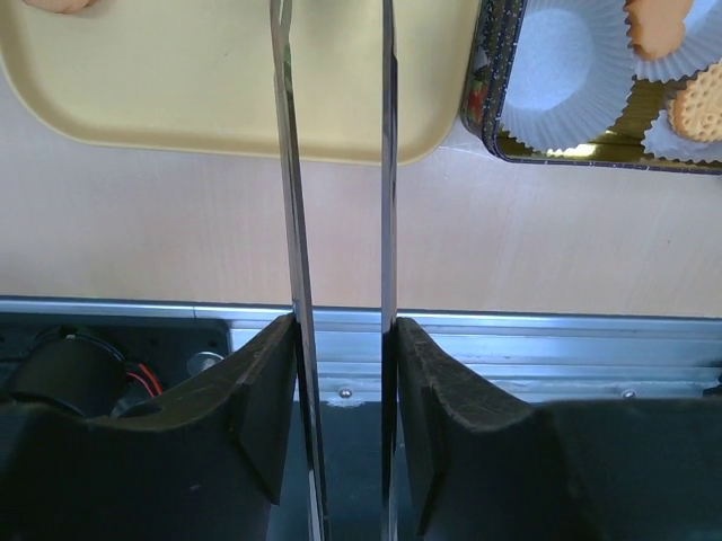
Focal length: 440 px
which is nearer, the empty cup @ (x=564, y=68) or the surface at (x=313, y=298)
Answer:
The empty cup @ (x=564, y=68).
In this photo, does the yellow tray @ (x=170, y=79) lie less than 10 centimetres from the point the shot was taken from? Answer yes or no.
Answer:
No
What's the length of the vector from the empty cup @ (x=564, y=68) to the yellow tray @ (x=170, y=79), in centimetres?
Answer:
20.1 centimetres or so.
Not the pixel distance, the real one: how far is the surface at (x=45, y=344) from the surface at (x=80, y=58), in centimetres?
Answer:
It comes to 17.5 centimetres.
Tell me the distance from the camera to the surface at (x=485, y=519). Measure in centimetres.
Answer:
About 5.1 centimetres.
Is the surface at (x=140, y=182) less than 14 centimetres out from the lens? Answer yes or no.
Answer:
No
